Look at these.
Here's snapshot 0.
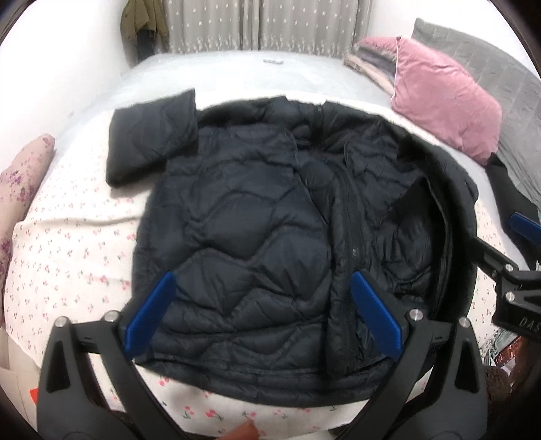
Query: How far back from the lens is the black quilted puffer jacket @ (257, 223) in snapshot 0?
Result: 233 millimetres
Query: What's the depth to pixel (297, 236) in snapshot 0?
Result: 224 millimetres
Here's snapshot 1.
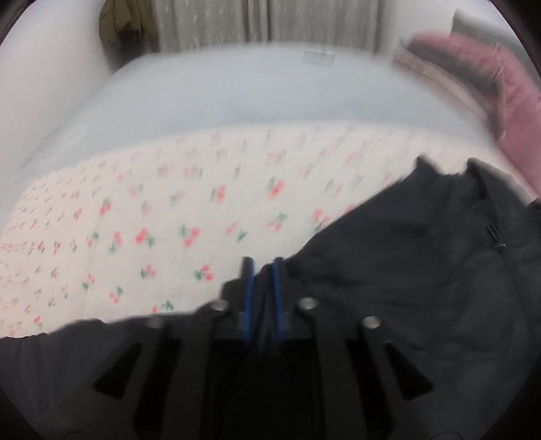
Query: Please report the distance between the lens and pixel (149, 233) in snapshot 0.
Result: 233 millimetres
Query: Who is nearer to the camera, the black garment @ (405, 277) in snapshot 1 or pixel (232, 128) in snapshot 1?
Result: the black garment @ (405, 277) in snapshot 1
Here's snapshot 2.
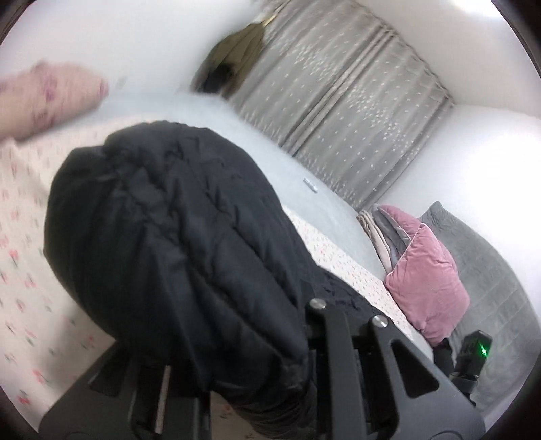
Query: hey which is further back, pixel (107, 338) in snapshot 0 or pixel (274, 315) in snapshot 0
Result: pixel (274, 315) in snapshot 0
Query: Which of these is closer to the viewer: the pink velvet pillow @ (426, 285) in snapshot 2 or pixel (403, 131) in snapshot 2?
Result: the pink velvet pillow @ (426, 285) in snapshot 2
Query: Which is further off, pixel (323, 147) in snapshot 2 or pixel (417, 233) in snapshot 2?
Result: pixel (323, 147) in snapshot 2
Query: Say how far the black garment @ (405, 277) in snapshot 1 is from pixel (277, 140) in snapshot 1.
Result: 167 millimetres
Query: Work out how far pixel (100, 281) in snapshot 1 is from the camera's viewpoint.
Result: 114 millimetres
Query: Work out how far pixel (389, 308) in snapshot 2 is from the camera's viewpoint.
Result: 648 millimetres
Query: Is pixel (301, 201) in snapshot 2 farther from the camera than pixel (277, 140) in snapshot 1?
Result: yes
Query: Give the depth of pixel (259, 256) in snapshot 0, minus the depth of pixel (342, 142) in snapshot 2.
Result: -2069 millimetres
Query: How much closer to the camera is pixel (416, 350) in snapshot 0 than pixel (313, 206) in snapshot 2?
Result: 866 millimetres
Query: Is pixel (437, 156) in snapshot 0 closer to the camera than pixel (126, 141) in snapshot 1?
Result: yes
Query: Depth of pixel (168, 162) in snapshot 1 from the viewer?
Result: 186 millimetres
